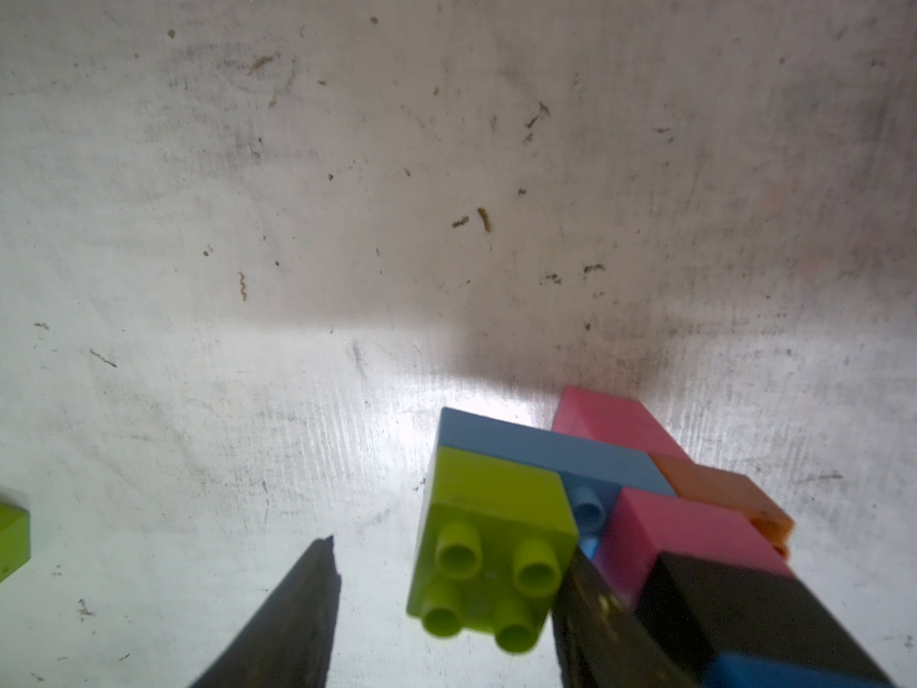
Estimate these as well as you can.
> After a forward step of 32mm, would the gripper's fingertips sit beyond the light blue crossbar near 545,452? Return a boolean.
True
> Does the gripper's current heading miss the light blue crossbar near 545,452 by a distance exceeding 50mm? Return a boolean.
False
> To back the gripper away from the lime green brick near 498,507 along the image's horizontal axis, should it move left or right?
Left.
> Which vertical direction in the image should the gripper move in to line up with the lime green brick near 498,507?
Up.
